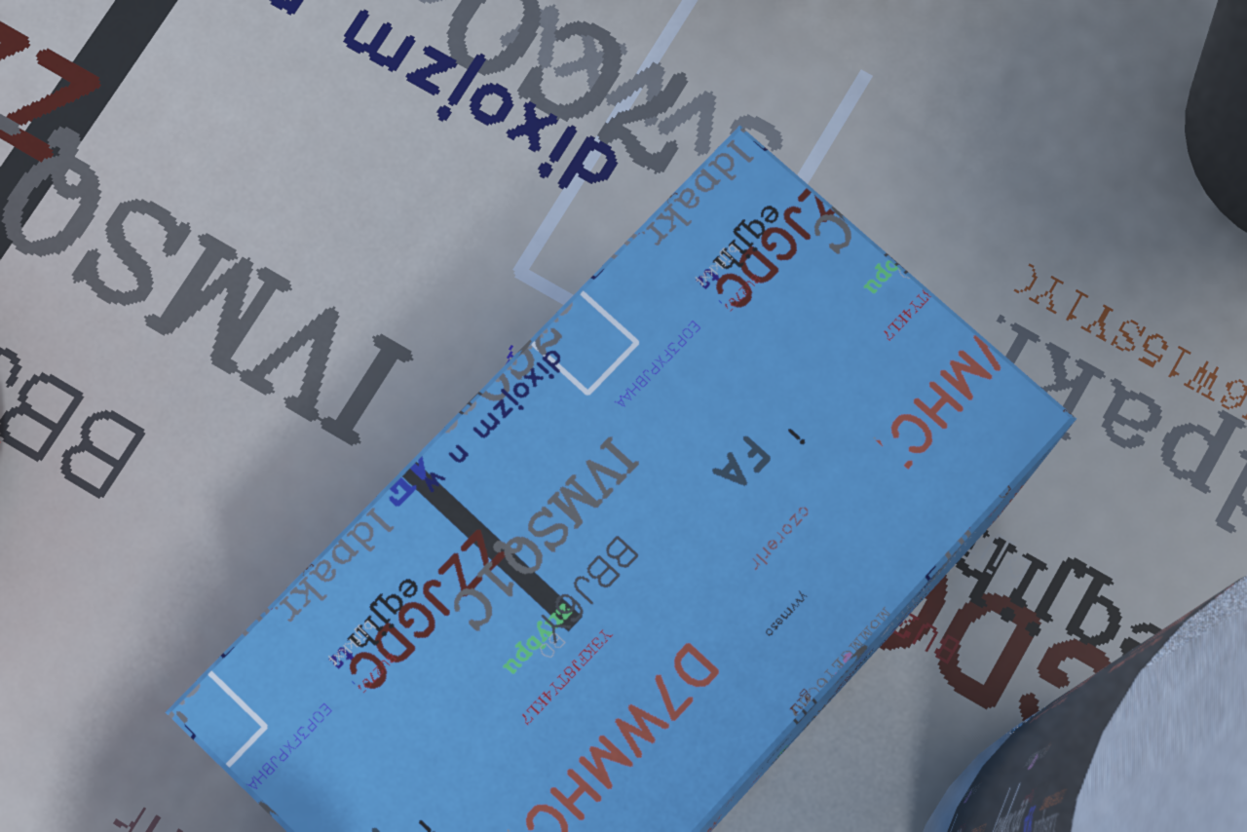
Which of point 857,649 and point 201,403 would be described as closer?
point 857,649

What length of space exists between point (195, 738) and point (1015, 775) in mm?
114

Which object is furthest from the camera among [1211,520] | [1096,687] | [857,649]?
[1211,520]

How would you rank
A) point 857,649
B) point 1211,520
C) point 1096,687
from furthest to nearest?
point 1211,520 > point 857,649 > point 1096,687

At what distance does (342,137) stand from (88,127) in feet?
0.155

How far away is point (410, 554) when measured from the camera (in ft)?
1.094

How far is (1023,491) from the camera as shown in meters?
0.413

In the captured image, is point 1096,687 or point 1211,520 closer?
point 1096,687

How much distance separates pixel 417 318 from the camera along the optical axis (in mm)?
421

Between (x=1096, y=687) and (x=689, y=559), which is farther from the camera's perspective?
(x=689, y=559)

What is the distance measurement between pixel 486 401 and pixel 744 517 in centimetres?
4.1

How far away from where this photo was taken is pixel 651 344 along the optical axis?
0.341m

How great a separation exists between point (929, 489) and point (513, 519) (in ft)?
0.198

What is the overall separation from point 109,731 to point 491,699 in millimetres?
104

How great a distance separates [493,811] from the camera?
1.066ft

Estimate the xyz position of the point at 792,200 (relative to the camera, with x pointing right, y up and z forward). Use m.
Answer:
(0.025, 0.032, 0.346)

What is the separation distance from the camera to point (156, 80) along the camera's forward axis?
432 mm

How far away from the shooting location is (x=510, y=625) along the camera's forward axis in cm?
33.1

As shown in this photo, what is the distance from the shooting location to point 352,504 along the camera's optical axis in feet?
1.355

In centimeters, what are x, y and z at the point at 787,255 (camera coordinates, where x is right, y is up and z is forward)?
(2.4, 2.4, 34.4)

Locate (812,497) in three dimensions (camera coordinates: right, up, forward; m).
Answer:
(0.027, -0.012, 0.335)

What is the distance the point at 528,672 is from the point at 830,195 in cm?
13.4

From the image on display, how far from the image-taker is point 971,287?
1.385ft
